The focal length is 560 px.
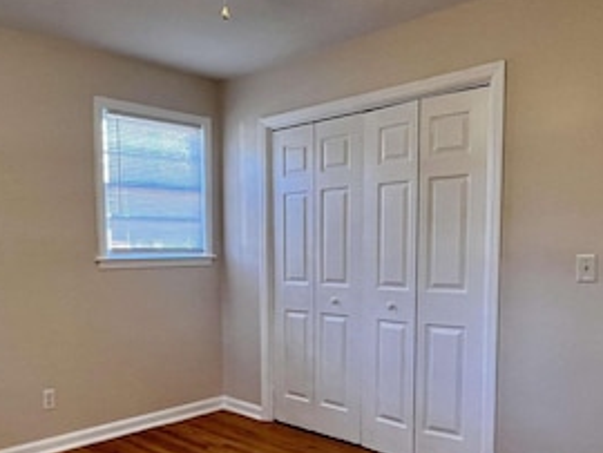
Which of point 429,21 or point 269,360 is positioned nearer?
point 429,21

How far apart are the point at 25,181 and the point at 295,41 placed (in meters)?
1.75

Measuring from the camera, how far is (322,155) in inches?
144

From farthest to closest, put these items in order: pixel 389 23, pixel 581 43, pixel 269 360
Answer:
pixel 269 360 > pixel 389 23 > pixel 581 43

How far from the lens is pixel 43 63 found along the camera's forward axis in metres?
3.25

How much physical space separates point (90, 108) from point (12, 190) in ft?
2.34

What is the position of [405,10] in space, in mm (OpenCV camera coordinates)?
(497, -1057, 3108)

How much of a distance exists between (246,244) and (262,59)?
121cm

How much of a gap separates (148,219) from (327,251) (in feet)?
3.96

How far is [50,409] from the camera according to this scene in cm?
313

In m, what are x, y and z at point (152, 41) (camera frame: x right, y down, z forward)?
(-0.89, -1.04, 3.40)

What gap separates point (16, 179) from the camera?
122 inches

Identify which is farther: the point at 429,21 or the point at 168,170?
the point at 168,170

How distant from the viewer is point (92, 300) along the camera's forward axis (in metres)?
3.38

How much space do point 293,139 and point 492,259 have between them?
155 cm

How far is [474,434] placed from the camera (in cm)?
290

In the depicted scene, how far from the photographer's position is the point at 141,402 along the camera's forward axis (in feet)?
11.8

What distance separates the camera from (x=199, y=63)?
12.6 feet

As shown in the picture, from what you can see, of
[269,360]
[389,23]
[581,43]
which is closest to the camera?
[581,43]

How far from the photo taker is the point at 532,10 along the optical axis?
285 centimetres

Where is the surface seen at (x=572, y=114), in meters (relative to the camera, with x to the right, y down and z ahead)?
(1.18, -0.46, 2.72)

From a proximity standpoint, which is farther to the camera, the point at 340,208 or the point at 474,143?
the point at 340,208

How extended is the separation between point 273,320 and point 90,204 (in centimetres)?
144
